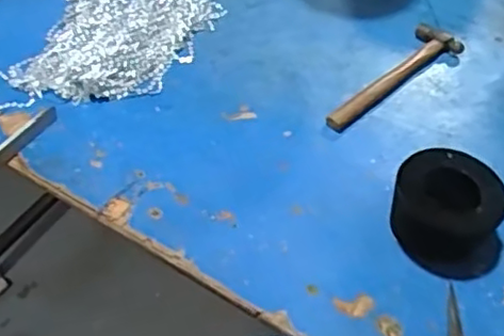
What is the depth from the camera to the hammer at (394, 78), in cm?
96.7
